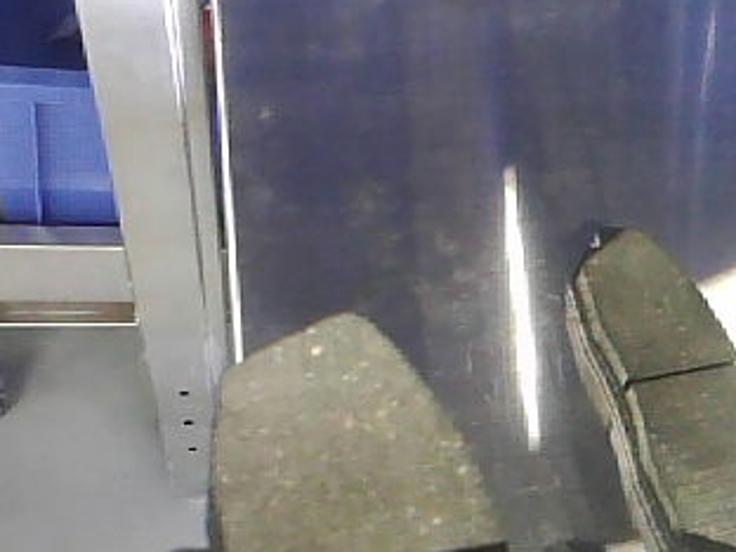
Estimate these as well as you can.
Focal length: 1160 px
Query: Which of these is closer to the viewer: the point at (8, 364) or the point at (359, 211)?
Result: The point at (359, 211).
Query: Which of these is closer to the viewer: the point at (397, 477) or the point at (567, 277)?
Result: The point at (397, 477).
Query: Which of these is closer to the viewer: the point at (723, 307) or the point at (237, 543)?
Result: The point at (237, 543).
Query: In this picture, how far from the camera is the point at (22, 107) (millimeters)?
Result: 779 millimeters.
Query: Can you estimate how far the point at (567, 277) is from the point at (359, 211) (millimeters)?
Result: 64 millimeters.
